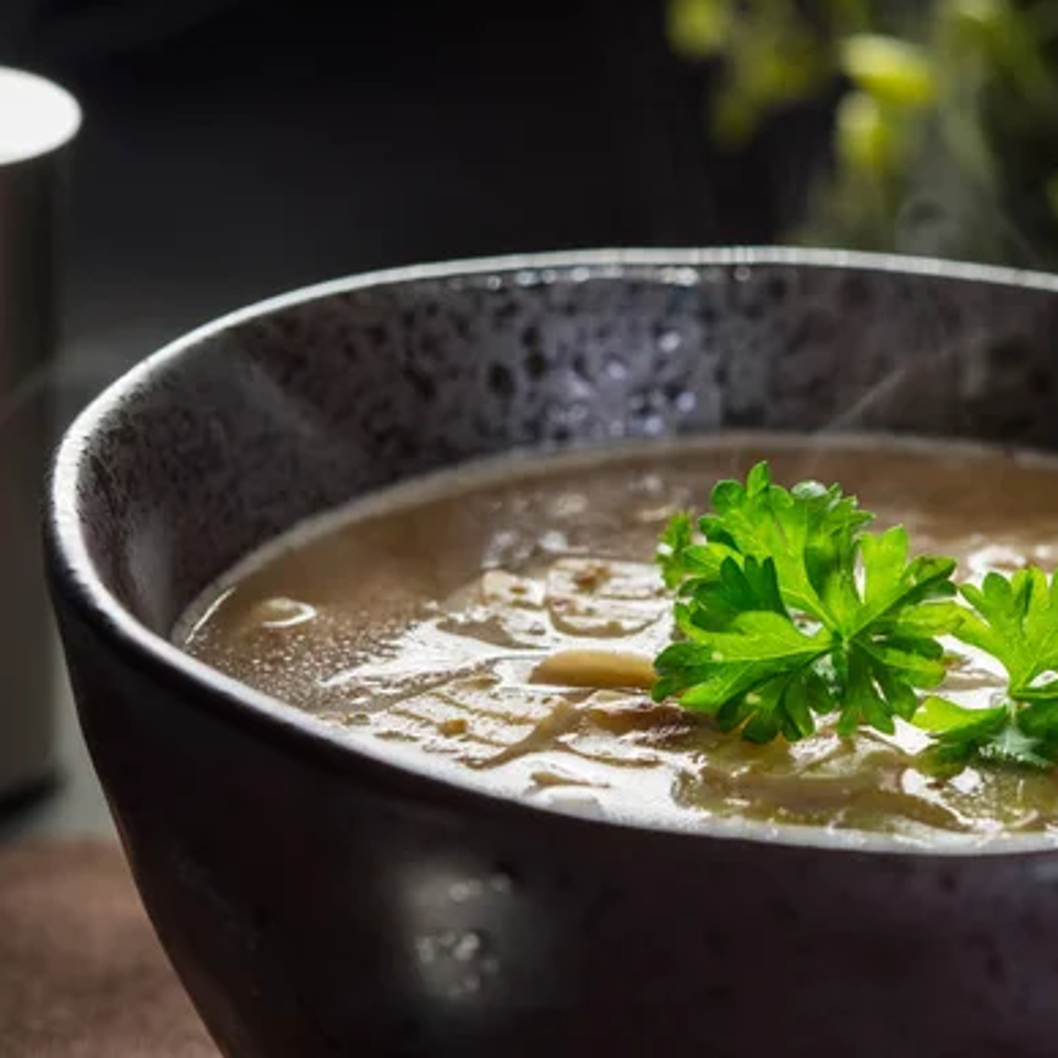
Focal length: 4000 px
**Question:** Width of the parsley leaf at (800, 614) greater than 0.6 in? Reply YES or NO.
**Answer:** YES

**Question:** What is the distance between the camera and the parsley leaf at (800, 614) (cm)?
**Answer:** 39.2 cm

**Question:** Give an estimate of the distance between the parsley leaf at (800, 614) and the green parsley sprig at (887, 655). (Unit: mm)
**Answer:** 16 mm

